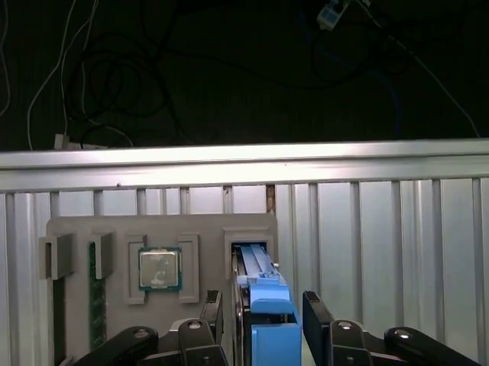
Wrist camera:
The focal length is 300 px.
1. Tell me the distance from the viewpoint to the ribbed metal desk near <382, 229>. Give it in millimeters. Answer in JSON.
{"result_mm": 281}
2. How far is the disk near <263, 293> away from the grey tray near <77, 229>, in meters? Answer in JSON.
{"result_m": 0.207}
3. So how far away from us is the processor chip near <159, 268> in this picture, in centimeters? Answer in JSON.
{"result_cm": 25.4}
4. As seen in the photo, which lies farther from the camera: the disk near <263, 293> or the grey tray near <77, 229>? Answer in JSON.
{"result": "grey tray"}
